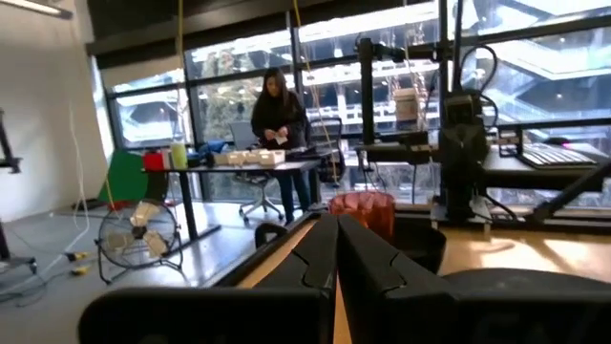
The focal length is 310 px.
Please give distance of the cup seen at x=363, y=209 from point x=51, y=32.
around 17.7 feet
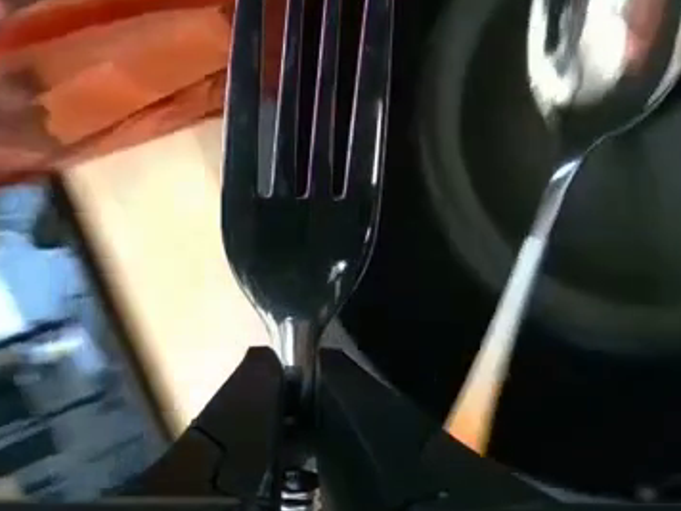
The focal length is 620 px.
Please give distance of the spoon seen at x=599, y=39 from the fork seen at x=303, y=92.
around 0.3 feet
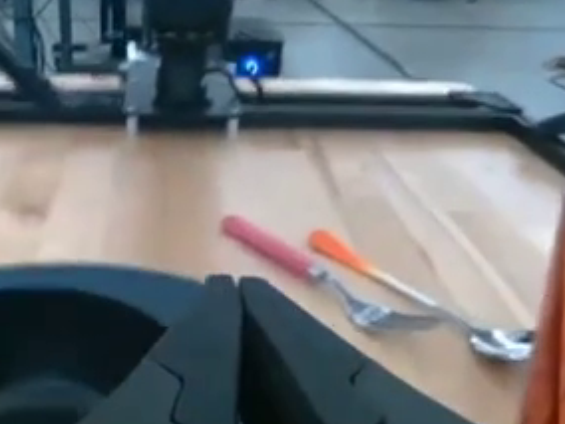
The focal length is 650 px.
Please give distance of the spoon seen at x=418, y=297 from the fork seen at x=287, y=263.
around 0.3 feet
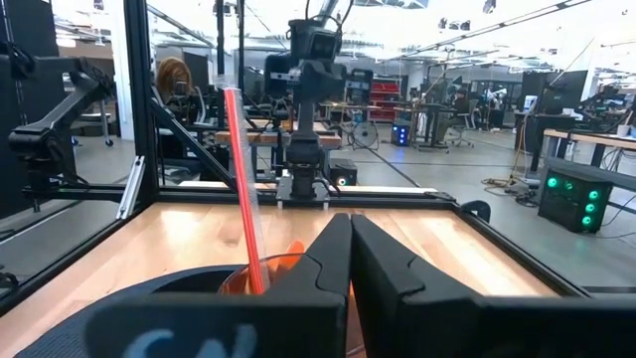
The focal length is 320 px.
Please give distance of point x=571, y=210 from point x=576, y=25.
around 10.1 feet
